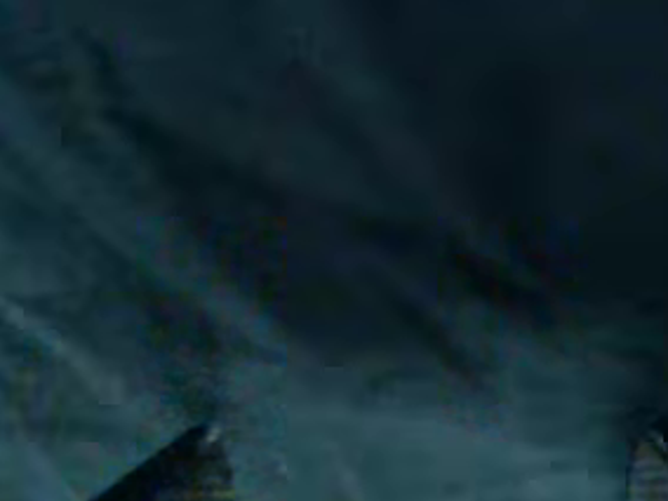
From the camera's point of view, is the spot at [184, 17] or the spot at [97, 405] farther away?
spot at [97, 405]

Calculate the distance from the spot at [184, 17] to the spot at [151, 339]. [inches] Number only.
2.2

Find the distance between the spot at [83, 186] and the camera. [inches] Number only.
4.9

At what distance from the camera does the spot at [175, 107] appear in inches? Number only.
4.3

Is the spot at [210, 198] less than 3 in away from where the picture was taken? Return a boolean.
False

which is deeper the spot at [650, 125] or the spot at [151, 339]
spot at [151, 339]

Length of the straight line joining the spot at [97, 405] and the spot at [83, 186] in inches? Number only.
1.7

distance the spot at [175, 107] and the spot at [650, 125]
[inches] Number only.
2.5

